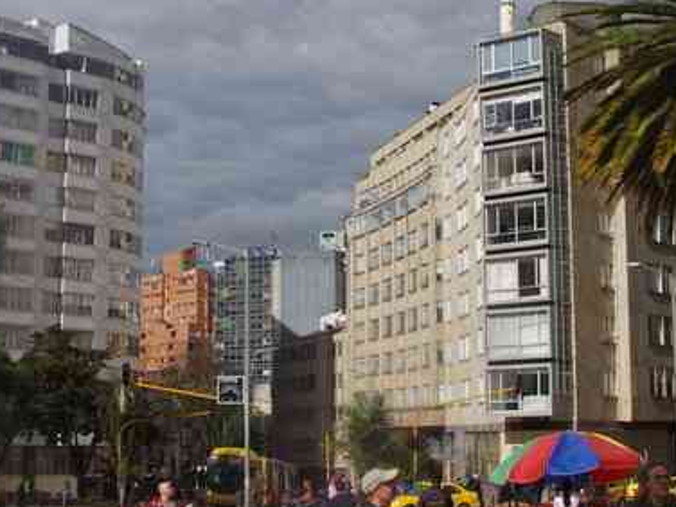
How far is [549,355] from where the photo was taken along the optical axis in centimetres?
7370

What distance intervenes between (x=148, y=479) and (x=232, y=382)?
61.0ft

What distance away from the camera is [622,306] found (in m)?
77.4

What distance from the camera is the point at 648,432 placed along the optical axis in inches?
3168

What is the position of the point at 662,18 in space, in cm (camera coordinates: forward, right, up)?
(2597, 573, 415)

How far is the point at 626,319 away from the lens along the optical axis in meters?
77.2

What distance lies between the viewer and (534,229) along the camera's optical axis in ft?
246

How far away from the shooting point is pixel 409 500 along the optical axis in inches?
2174

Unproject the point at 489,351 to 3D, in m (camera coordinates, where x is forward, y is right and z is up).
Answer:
(76.13, 7.78, -5.00)

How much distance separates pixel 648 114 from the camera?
2536 cm

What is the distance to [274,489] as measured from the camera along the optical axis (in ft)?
224

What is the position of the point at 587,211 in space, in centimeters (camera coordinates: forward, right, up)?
(7616, 1281, 221)

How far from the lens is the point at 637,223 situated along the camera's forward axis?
76.4m
